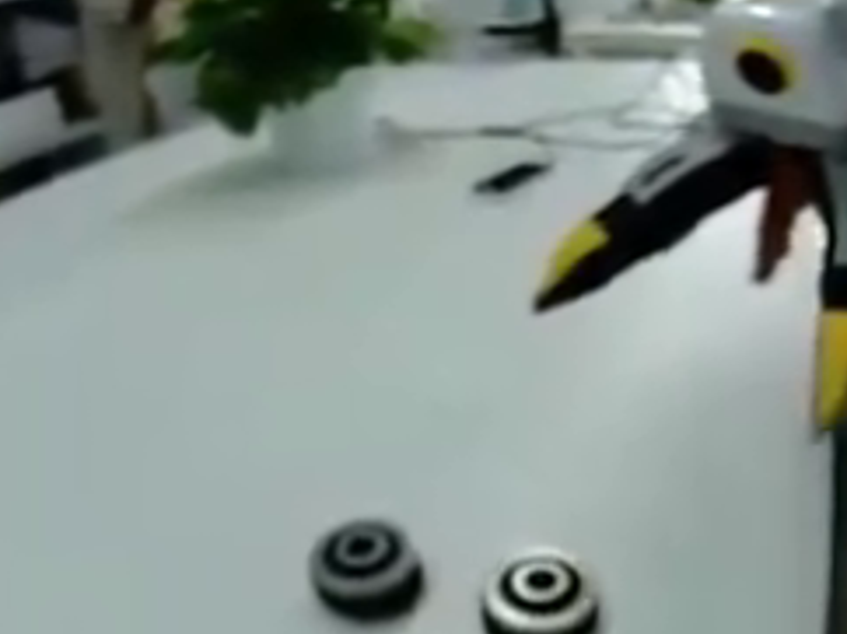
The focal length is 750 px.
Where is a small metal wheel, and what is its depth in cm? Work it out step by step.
Pixel: (365, 565)
Edges: (314, 578), (421, 562)
Size in the image = √((421 − 314)² + (578 − 562)²) = 108 px
Real size ≈ 4.1 cm
Distance from the camera = focal length × real size ÷ size in the image = 750 × 4.1 ÷ 108 = 28.5 cm
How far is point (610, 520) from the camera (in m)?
0.310
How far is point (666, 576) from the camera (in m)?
0.275
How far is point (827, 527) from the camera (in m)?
0.280
